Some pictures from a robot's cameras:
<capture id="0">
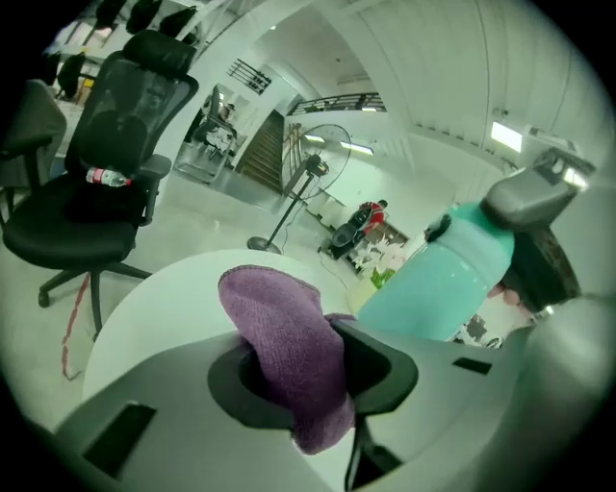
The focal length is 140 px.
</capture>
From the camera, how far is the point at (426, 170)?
2.58 meters
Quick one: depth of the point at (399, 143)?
2.51 meters
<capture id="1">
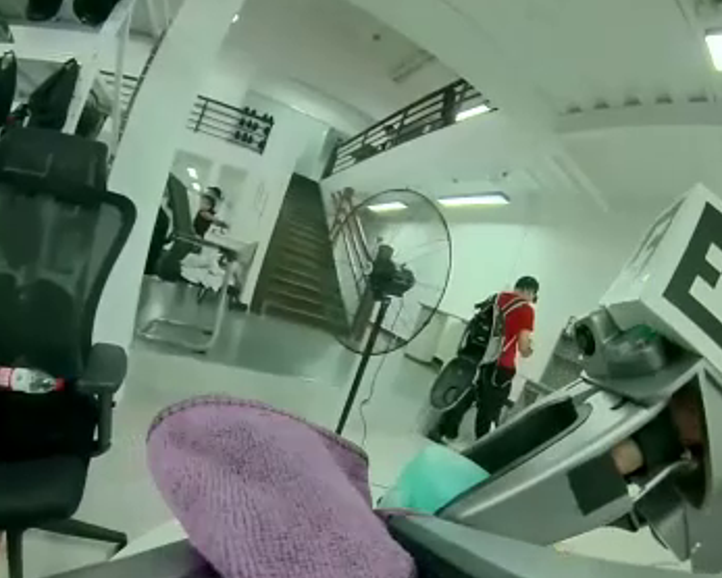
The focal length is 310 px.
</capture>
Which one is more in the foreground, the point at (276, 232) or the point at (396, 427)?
the point at (396, 427)
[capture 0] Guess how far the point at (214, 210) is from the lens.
1.45 meters
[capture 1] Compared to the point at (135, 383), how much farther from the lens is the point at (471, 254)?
2.88 meters
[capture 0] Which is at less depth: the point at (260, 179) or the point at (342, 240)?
the point at (342, 240)
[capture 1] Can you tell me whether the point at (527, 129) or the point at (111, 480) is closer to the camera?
the point at (111, 480)
